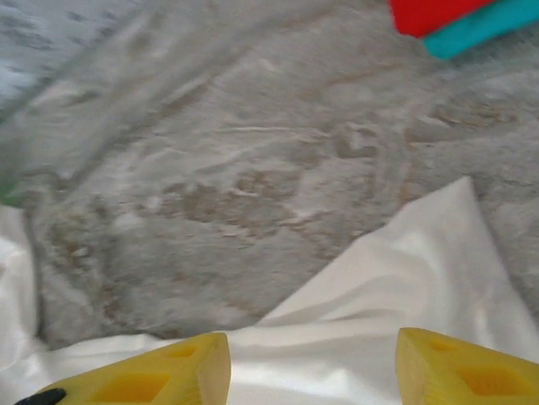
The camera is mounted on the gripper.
> Is the teal shirt seen at x=519, y=18 offset to the right relative to the end effector?
Yes
> With a forward move of 6.5 cm, do the fingertips end up beyond where they'd be level with the teal shirt seen at x=519, y=18?
No
> which vertical way in the frame should the gripper move to stay clear of the teal shirt seen at x=519, y=18?
Down
